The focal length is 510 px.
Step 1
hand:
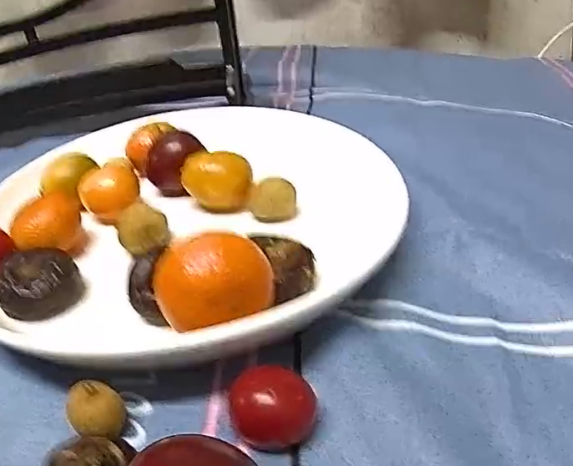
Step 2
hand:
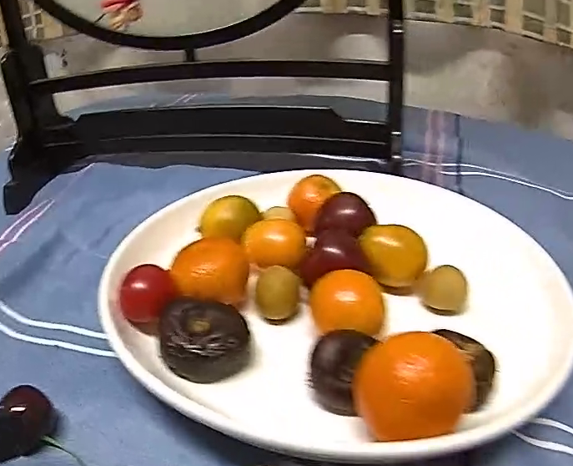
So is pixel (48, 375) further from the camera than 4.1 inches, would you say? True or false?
True.
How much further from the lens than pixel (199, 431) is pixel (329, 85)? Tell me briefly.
Estimated 34.6 inches.
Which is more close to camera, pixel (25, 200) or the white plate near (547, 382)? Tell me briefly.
Closer: the white plate near (547, 382)
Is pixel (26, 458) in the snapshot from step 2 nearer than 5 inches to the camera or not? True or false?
False.
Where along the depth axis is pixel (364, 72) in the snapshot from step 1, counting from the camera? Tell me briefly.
Roughly 21.3 inches.
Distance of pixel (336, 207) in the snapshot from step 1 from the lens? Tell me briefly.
11.6 inches from the camera.
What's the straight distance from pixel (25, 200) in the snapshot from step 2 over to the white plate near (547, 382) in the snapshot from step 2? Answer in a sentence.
It's about 17.6 inches.
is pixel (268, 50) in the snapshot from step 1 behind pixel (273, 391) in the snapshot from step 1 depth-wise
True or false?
True.
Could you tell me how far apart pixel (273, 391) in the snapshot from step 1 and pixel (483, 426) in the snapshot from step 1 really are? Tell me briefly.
roughly 3.4 inches
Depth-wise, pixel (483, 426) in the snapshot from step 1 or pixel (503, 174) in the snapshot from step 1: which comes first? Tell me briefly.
Pixel (483, 426) in the snapshot from step 1, I think.
